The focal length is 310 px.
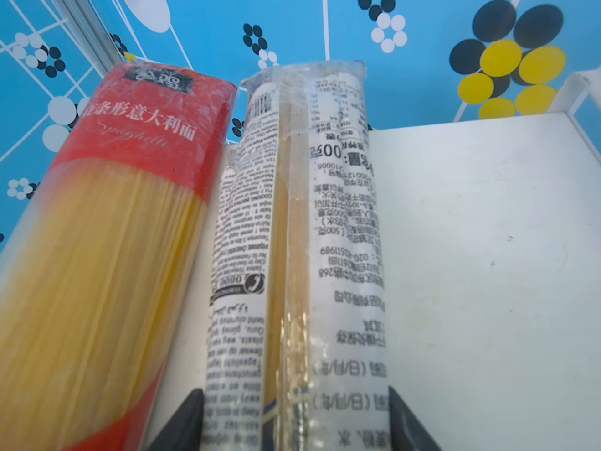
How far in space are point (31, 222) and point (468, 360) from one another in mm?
184

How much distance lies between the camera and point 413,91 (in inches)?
14.09

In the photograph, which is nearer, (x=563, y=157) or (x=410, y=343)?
(x=410, y=343)

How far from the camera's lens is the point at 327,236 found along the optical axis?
112 millimetres

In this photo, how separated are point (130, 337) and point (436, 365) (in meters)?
0.12

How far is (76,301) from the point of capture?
10.8 centimetres

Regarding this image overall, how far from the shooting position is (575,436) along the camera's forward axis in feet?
0.34

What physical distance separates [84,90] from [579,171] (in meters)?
0.70

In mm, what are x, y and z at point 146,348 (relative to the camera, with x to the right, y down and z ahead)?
(-59, 44, 114)

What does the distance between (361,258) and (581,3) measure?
288mm

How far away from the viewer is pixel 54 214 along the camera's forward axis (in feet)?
0.41

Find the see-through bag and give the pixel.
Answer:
(300,247)

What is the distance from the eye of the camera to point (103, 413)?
9.6cm

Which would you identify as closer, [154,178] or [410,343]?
[410,343]

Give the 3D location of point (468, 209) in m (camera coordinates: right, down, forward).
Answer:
(0.083, -0.007, 0.155)

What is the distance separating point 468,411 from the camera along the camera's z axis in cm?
11.1

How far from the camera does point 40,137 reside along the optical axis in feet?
1.70

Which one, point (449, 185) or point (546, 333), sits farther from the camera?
point (449, 185)
